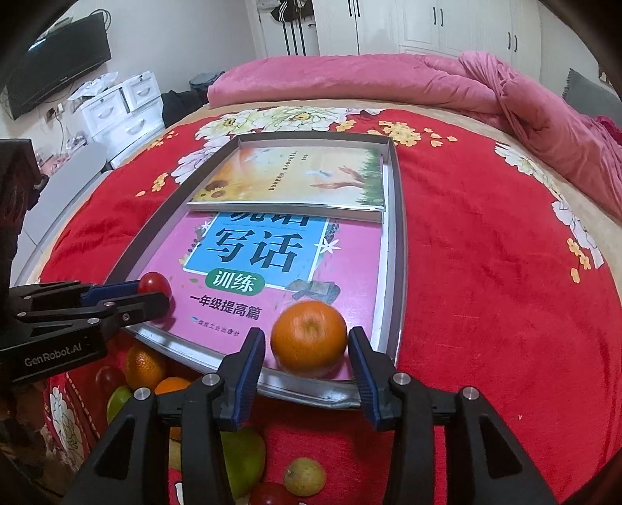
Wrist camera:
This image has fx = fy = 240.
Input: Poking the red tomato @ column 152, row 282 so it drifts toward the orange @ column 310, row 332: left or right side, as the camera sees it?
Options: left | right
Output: left
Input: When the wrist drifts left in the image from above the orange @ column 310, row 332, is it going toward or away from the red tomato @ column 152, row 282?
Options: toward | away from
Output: toward
